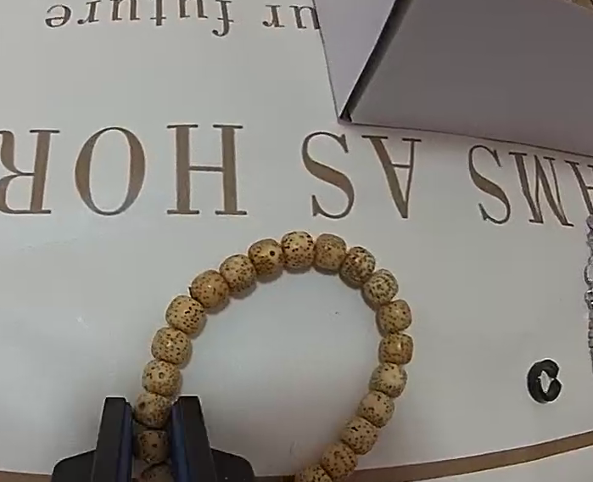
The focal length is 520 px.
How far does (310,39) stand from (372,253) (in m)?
0.08

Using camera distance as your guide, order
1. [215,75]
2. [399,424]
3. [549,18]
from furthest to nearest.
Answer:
[215,75] → [399,424] → [549,18]

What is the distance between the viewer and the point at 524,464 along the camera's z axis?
0.14m

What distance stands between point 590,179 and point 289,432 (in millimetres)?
156

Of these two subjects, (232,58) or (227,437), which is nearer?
(227,437)

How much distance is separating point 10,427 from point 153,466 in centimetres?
3.9

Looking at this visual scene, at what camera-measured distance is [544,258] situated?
0.17 meters

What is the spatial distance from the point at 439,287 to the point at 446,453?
0.05m

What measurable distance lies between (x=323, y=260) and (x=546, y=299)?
8.3 centimetres

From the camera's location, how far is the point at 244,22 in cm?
17.1

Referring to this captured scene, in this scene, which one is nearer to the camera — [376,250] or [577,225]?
[376,250]

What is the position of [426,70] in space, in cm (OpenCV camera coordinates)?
(3.9, -4.7, 14.0)

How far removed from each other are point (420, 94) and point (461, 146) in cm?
3.2

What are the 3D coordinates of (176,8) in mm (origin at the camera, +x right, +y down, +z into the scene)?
(-38, -82, 167)

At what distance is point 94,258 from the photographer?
0.13 metres

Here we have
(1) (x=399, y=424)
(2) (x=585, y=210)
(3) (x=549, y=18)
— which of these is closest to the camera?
(3) (x=549, y=18)

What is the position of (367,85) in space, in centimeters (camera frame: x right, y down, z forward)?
(2.2, -4.4, 14.6)

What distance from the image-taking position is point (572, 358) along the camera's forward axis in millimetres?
160

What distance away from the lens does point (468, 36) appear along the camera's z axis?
0.12 metres

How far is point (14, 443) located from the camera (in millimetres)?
110

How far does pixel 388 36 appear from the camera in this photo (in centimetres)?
12.7

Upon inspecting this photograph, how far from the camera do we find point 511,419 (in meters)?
0.15

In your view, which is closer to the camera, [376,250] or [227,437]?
[227,437]
